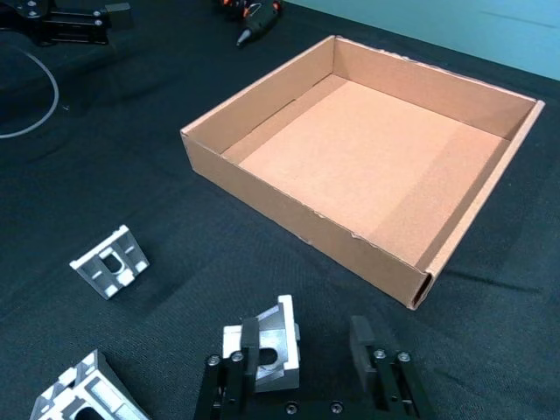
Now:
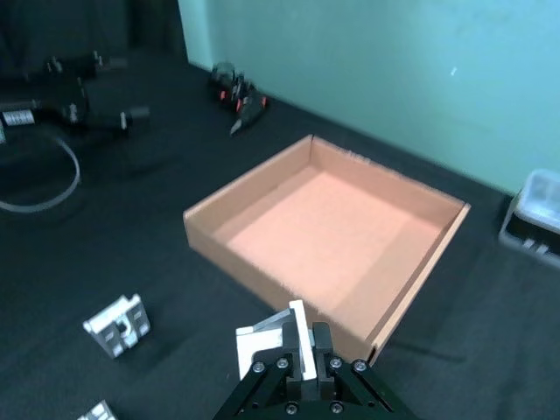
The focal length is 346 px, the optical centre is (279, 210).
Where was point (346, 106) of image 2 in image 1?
[374, 16]
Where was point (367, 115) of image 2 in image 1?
[399, 24]
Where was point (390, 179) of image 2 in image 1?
[437, 77]
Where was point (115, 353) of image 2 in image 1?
[108, 294]
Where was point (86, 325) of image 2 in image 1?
[72, 262]
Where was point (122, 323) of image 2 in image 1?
[110, 258]
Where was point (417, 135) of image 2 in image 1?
[461, 42]
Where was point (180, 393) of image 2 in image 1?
[186, 337]
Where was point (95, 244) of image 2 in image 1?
[86, 175]
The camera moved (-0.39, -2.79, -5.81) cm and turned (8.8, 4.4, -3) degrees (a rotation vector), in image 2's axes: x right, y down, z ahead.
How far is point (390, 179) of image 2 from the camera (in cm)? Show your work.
In image 1: (437, 77)
Lens distortion: small
With the camera's turn undone = (437, 77) rotated by (-8.8, -4.4, 3) degrees = (405, 145)
Disparity in y = 145 - 179 = -34 px
Pixels from centre = 145 - 210 = -65 px
Depth = (focal length * move down - pixels from centre * move ahead) / disparity = (346 * (-2.79) - (-65) * (-5.81)) / (-34) = (-965.34 - 377.65) / (-34) = -1342.99 / (-34) = 39.5 cm
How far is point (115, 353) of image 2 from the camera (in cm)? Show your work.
In image 1: (108, 294)
Lens distortion: small
With the camera's turn undone = (108, 294) rotated by (-8.8, -4.4, 3) degrees = (58, 347)
Disparity in x = 58 - 115 = -57 px
Pixels from centre = 58 - 279 = -221 px
Depth = (focal length * move right - pixels from centre * move ahead) / disparity = (346 * (-0.39) - (-221) * (-5.81)) / (-57) = (-134.94 - 1284.01) / (-57) = -1418.95 / (-57) = 24.9 cm
